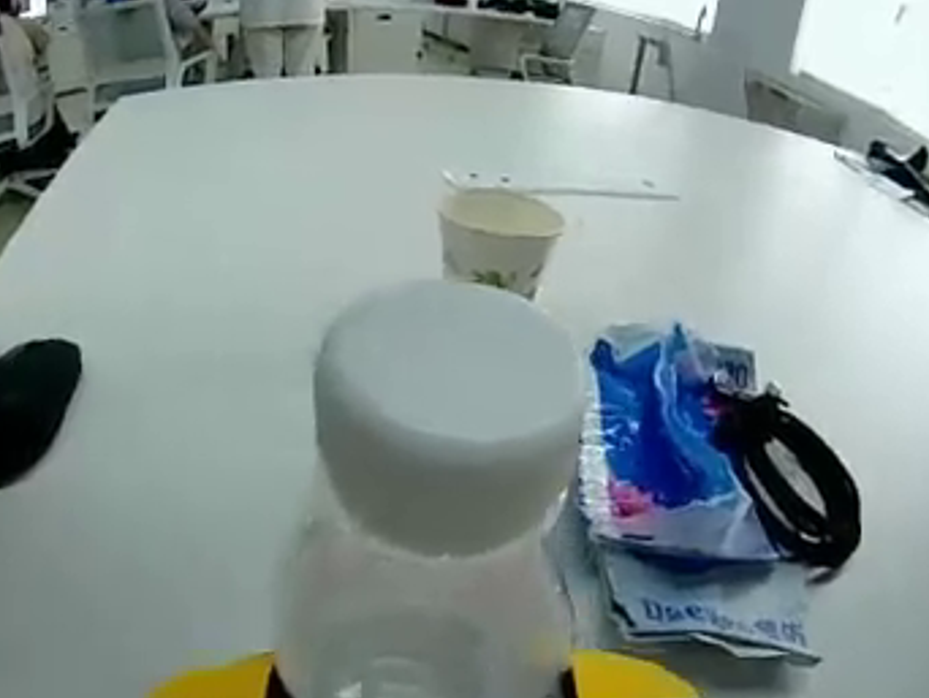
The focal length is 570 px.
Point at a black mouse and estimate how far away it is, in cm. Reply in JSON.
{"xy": [14, 403], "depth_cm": 25.2}
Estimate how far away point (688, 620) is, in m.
0.20
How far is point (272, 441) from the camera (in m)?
0.28
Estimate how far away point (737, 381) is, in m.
0.32
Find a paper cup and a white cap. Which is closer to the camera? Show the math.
Paper cup: pixel (498, 234), depth ≈ 29.5 cm
White cap: pixel (449, 389), depth ≈ 5.8 cm
Comparison: 5.8 < 29.5
Answer: white cap
